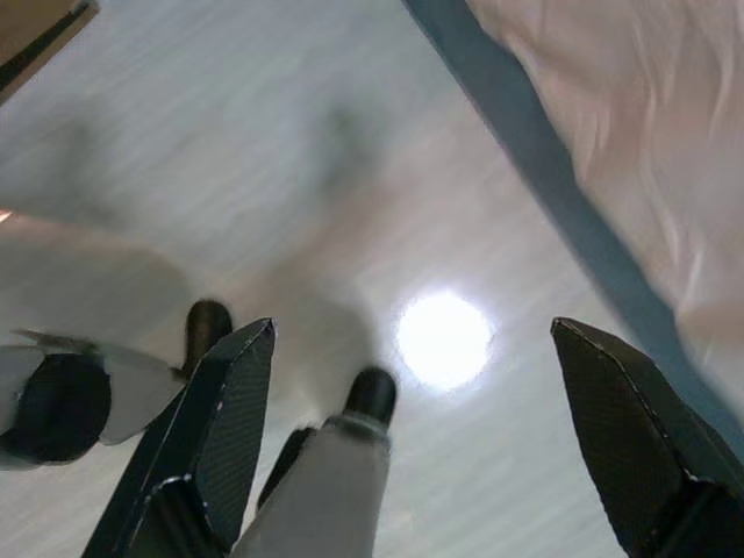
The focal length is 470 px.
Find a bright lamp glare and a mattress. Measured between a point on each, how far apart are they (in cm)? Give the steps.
Bright lamp glare: pixel (444, 337), depth ~ 66.1 cm
Mattress: pixel (628, 129), depth ~ 36.1 cm
Difference across the image ~ 22.5 cm
Depth difference = 66.1 - 36.1 = 30.0 cm
Total distance = sqrt(difference across the image**2 + depth difference**2) = sqrt(22.5**2 + 30.0**2) = 37.5 cm
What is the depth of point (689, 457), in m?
0.066
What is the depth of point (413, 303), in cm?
66.6
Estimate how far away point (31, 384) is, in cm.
33.0
